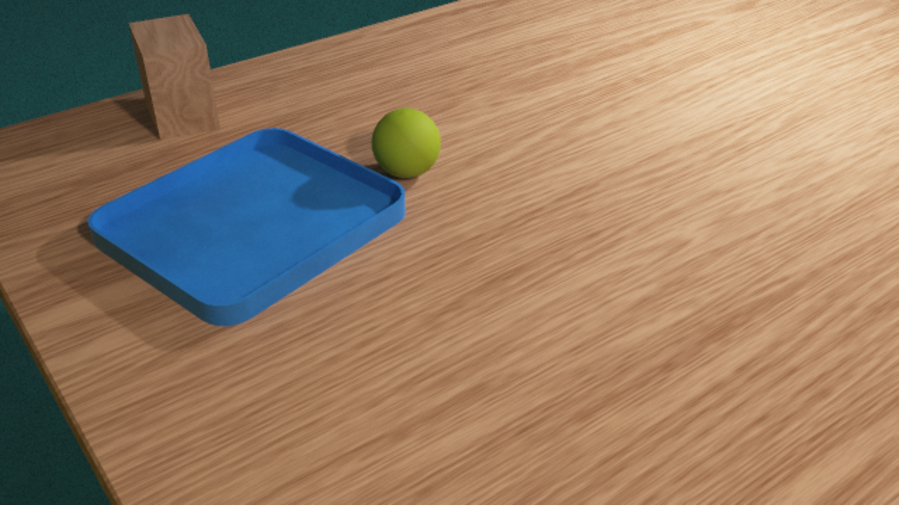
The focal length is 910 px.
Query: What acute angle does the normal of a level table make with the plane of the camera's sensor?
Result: 37 degrees
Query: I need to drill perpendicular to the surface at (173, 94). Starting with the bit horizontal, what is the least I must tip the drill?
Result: 0 degrees
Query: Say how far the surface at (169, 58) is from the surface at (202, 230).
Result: 0.16 m
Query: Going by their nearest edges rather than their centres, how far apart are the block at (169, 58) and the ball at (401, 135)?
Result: 0.15 m
